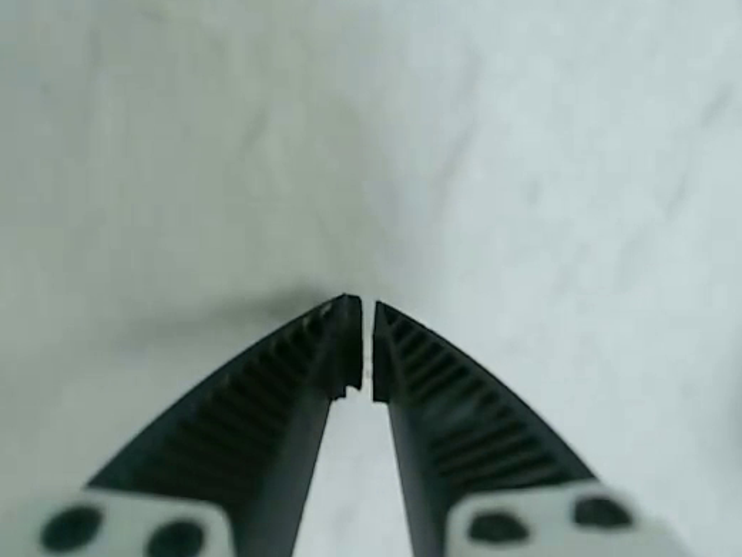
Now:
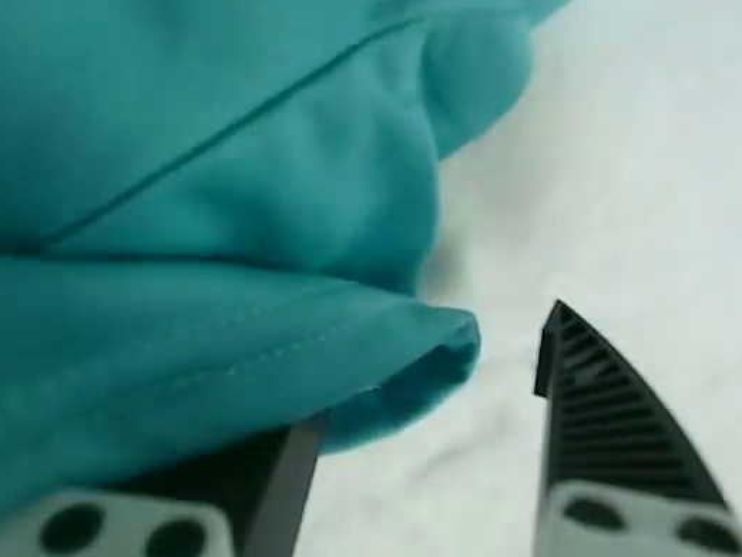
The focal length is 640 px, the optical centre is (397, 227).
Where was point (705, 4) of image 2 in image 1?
out of view
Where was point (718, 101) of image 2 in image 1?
out of view
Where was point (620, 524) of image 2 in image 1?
on the gripper
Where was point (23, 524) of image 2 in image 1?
on the gripper
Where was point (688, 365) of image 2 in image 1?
out of view
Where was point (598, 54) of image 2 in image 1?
out of view
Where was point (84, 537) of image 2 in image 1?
on the gripper
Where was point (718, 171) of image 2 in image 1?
out of view
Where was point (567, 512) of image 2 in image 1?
on the gripper
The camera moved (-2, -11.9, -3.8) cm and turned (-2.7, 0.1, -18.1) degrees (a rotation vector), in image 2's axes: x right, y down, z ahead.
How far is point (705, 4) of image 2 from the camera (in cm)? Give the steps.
Same point in image 1: out of view, so can't triangulate
Estimated depth ≈ 13.3 cm
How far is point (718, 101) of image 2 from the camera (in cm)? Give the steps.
Same point in image 1: out of view, so can't triangulate
Estimated depth ≈ 13.8 cm
